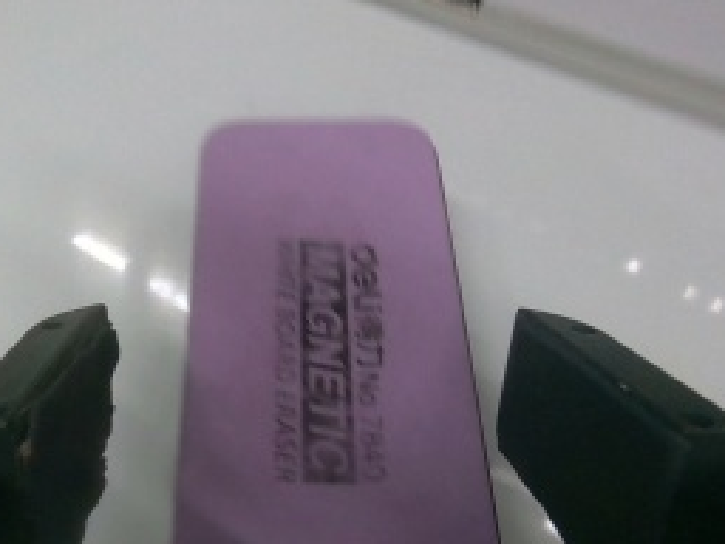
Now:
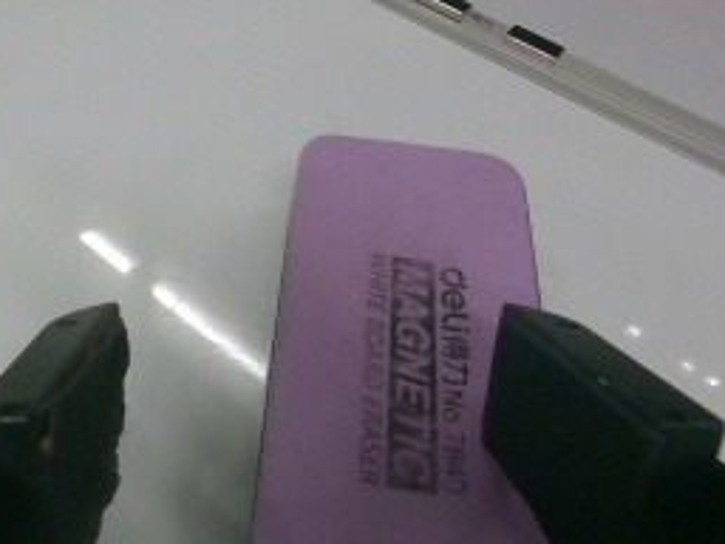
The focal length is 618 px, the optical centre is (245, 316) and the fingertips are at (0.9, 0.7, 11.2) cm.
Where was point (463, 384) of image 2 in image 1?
[379, 366]
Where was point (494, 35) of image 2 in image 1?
out of view
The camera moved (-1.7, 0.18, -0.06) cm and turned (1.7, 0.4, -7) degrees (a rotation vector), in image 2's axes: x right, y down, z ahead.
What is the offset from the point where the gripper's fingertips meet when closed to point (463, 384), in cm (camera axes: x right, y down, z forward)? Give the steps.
In image 1: (379, 366)
Lens distortion: small
With the camera's turn undone = (379, 366) rotated by (-1.7, -0.4, 7) degrees = (367, 400)
Shift in x = 367 − 463 = -96 px
Pixels from centre = 367 − 245 = 122 px
Depth = (focal length × move right − pixels from centre × move ahead) / shift = (618 × (-1.7) − 122 × (-0.06)) / (-96) = (-1050.6 − (-7.32)) / (-96) = -1043.28 / (-96) = 10.9 cm
Right of the camera = (x − centre x) × depth / focal length = (463 − 245) × 10.9 / 618 = 3.8 cm
Down from the camera = (y − centre y) × depth / focal length = (384 − 316) × 10.9 / 618 = 1.2 cm
Offset = (right, down, depth) − fingertips = (3.8, 1.2, 10.9) − (0.9, 0.7, 11.2) = (2.9, 0.5, -0.3) cm
Would the fingertips close on that exact spot? maybe
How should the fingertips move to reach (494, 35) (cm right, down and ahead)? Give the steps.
In image 1: out of view, so can't triangulate
Estimated depth ≈ 20.2 cm
Right of the camera = (x − centre x) × depth / focal length = (494 − 245) × 20.2 / 618 = 8.1 cm
Down from the camera = (y − centre y) × depth / focal length = (35 − 316) × 20.2 / 618 = -9.2 cm
Offset = (right, down, depth) − fingertips = (8.1, -9.2, 20.2) − (0.9, 0.7, 11.2) = (7.2, -9.9, 9.0) cm
Would the fingertips close on that exact spot? no
